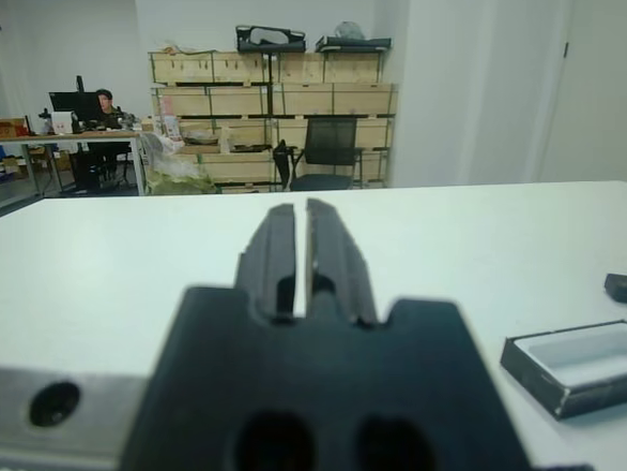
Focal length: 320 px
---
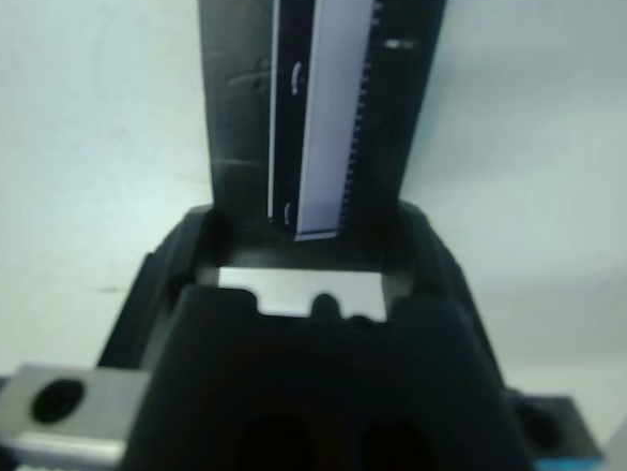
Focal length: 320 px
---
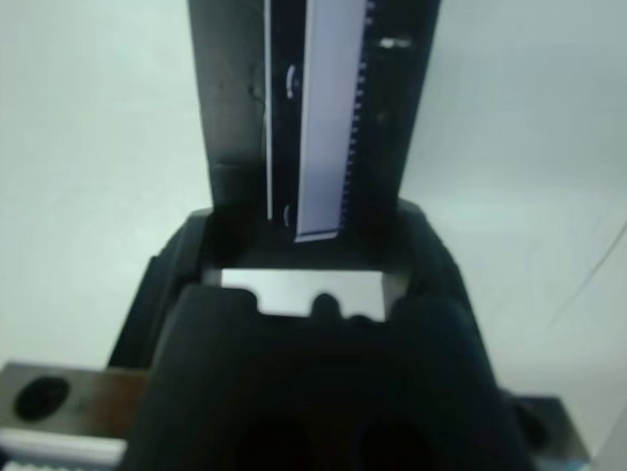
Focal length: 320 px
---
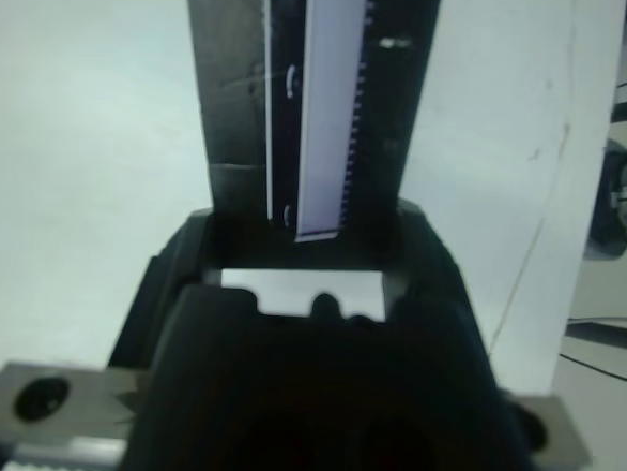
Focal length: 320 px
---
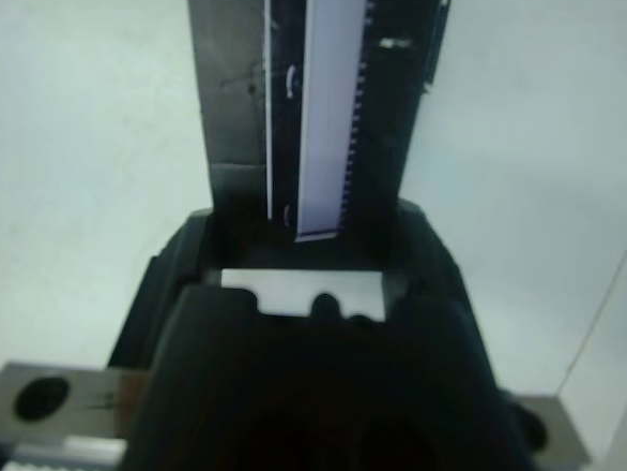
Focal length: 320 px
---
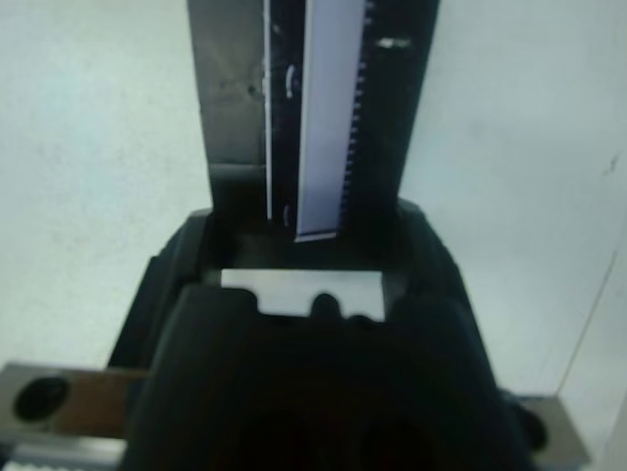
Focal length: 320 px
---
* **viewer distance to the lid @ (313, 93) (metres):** 0.08
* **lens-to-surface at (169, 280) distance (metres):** 0.07
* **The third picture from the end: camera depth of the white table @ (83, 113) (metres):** 0.16
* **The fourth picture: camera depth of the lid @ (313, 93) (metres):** 0.08
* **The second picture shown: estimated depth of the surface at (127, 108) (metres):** 0.09
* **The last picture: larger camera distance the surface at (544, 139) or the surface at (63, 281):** surface at (544, 139)
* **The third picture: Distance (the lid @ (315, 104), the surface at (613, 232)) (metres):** 0.22
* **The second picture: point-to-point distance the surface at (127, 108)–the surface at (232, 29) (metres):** 0.05
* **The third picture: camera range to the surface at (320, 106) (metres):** 0.08
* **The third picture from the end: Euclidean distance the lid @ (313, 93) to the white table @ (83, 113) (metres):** 0.15
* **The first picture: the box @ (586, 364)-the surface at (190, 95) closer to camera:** box @ (586, 364)
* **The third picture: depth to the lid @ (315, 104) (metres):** 0.08
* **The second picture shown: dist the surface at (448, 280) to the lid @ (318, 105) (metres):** 0.05
